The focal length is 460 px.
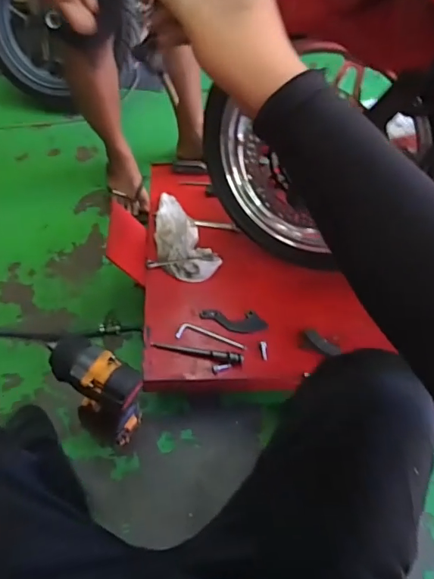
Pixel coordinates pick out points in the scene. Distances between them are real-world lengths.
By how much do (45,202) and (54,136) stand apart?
307 millimetres

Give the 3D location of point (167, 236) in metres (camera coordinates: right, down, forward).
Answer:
(-0.112, -0.121, 1.043)

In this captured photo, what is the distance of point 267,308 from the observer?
37.68 inches

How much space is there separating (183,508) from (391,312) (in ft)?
2.29

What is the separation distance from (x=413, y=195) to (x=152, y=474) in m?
0.79

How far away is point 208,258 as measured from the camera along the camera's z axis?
1012mm

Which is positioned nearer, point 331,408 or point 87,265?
point 331,408

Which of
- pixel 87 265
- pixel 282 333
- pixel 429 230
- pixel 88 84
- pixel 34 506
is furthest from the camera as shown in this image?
pixel 87 265

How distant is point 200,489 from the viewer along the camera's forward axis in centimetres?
89.0

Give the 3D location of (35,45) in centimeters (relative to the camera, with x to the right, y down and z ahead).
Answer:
(-58.6, -78.8, 147.0)

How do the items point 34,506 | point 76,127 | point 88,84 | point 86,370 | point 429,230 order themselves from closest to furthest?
point 429,230 < point 34,506 < point 86,370 < point 88,84 < point 76,127

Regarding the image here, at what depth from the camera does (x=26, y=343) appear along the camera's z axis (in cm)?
104.2

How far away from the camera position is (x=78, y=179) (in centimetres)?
134.0

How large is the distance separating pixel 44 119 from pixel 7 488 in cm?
134.4

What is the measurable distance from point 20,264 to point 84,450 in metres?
0.50

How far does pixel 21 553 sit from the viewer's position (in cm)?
44.9

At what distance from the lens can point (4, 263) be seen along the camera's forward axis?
45.03 inches

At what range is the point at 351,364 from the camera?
0.51 metres

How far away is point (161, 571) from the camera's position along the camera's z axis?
520mm

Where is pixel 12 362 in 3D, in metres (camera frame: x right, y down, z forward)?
(-0.452, 0.161, 1.014)

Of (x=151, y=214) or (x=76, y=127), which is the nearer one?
(x=151, y=214)

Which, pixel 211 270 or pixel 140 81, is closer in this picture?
pixel 211 270

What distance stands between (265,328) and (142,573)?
20.33 inches
